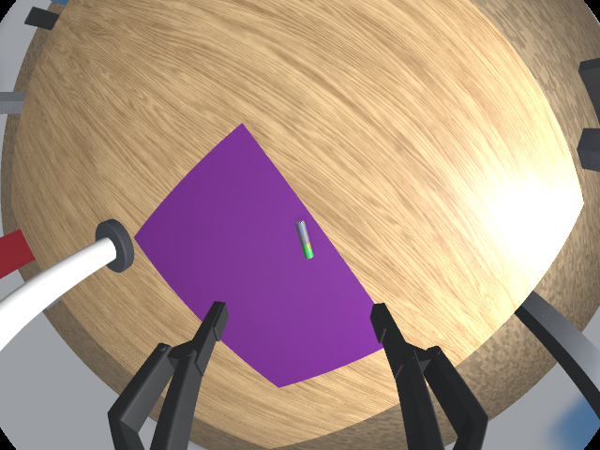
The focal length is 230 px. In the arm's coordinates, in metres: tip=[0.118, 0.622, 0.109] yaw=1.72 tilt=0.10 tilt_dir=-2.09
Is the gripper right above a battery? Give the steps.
Battery: at (304, 239)
Where the gripper would land: (309, 237)
Gap right in the image: about -0.005 m
Gap up in the image: about 0.001 m
Image right, in the arm's axes = (cos(yaw), sin(yaw)) = (cos(1.72), sin(1.72)) = (-0.149, 0.989)
Image up, in the arm's axes = (-sin(yaw), cos(yaw)) = (-0.989, -0.149)
Move = gap right * image right + gap up * image up = -0.005 * (-0.149, 0.989) + 0.001 * (-0.989, -0.149) = (0.000, -0.005) m
New position = tip + move = (0.118, 0.622) + (0.000, -0.005) = (0.118, 0.617) m
Length of the move = sqrt(0.000^2 + (-0.005)^2) = 0.005 m
Lined up (within 0.02 m)? 0.005 < 0.02, so yes
